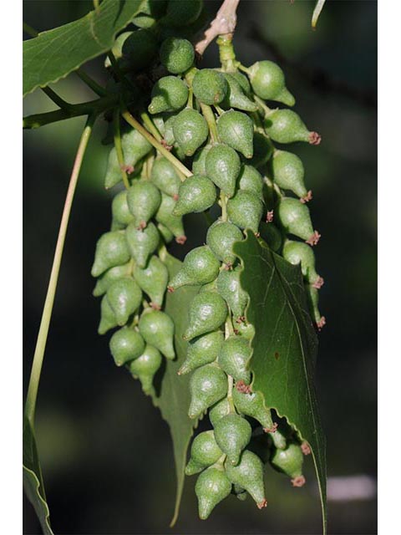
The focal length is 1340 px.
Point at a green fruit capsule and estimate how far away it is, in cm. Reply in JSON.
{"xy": [249, 476], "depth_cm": 24.5}
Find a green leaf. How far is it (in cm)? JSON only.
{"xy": [176, 384], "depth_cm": 29.6}
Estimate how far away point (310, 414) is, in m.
0.247
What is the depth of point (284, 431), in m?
0.260
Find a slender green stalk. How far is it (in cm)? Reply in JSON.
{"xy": [55, 278], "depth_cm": 26.4}
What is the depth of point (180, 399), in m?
0.295
